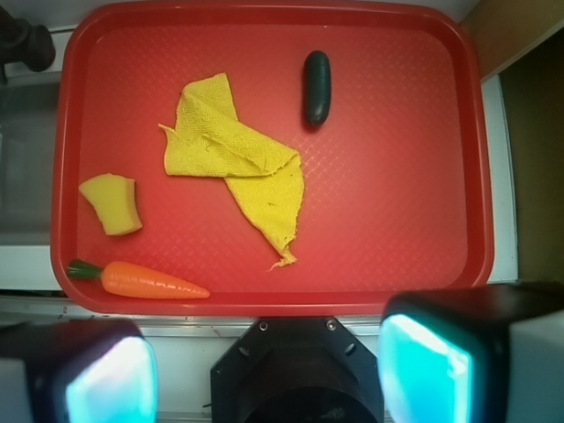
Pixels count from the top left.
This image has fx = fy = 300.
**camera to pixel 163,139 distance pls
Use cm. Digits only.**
30.9

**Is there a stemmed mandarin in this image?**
no

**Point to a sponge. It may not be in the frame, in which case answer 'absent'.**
111,203

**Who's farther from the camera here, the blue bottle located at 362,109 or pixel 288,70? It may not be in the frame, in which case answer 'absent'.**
absent

